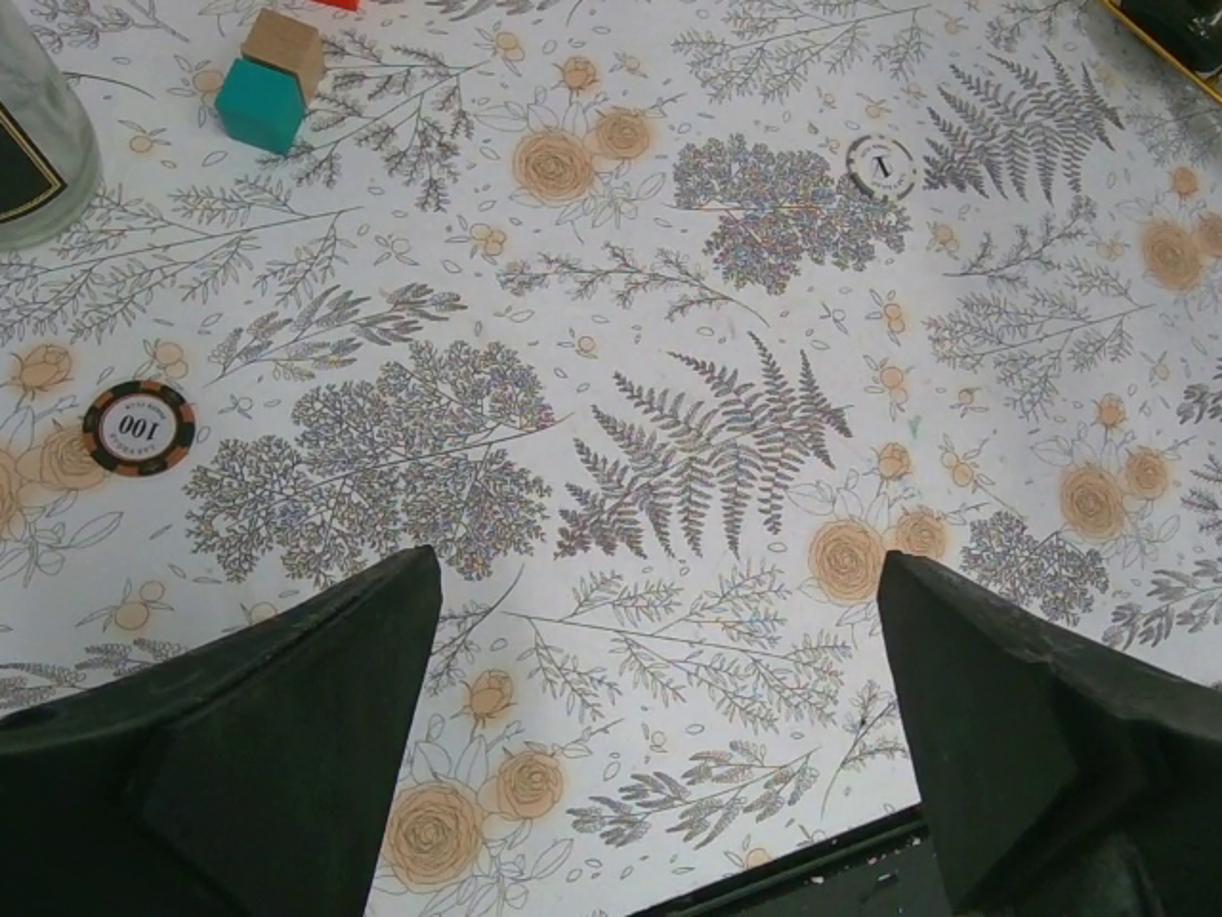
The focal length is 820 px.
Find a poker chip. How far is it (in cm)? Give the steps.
Location: (140, 415)
Edges: (139, 381), (139, 474)
Size in the image = 474 - 381 = 93 px
Real size ≈ 3.8 cm
Depth = focal length · real size / size in the image = 820 · 3.8 / 93 = 33.5 cm
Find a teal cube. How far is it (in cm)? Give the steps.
Location: (258, 100)
Edges: (248, 144), (272, 70)
Size in the image = √((272 - 248)² + (144 - 70)²) = 78 px
Real size ≈ 3.3 cm
Depth = focal length · real size / size in the image = 820 · 3.3 / 78 = 34.7 cm
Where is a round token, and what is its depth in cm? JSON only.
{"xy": [883, 167], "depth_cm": 44.3}
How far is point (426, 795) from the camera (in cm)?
32.2
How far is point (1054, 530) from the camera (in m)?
0.421
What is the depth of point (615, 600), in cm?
35.8
